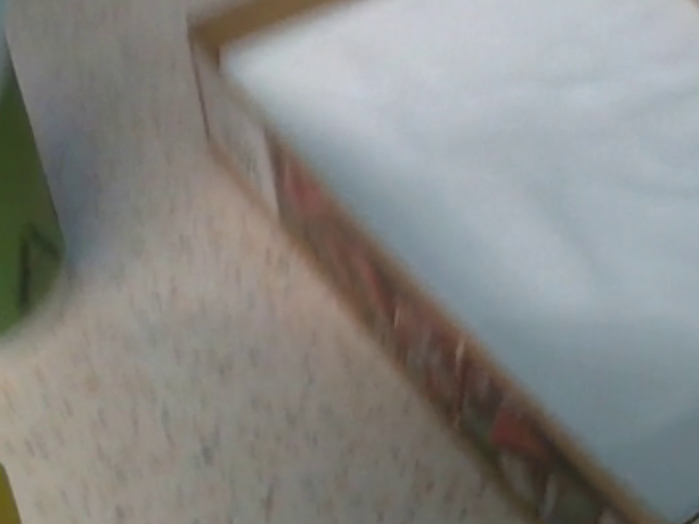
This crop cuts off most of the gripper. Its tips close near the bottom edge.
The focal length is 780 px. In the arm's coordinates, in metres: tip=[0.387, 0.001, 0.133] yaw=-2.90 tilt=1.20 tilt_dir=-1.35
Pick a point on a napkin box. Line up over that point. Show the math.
Napkin box: at (624, 184)
Spot straight below the gripper: below the picture
Offset right in the picture: about 0.083 m
Offset up in the picture: about 0.148 m
Picture right, in the arm's axes = (cos(yaw), sin(yaw)) = (cos(-2.90), sin(-2.90)) = (-0.971, -0.239)
Picture up, in the arm's axes = (-sin(yaw), cos(yaw)) = (0.239, -0.971)
Move = offset right * picture right + offset up * picture up = 0.083 * (-0.971, -0.239) + 0.148 * (0.239, -0.971) = (-0.045, -0.164) m
Goal = tip + move = (0.387, 0.001) + (-0.045, -0.164) = (0.342, -0.163) m
Distance to move = sqrt((-0.045)^2 + (-0.164)^2) = 0.170 m
Lined up already (within 0.02 m)? 0.170 >= 0.02, so no
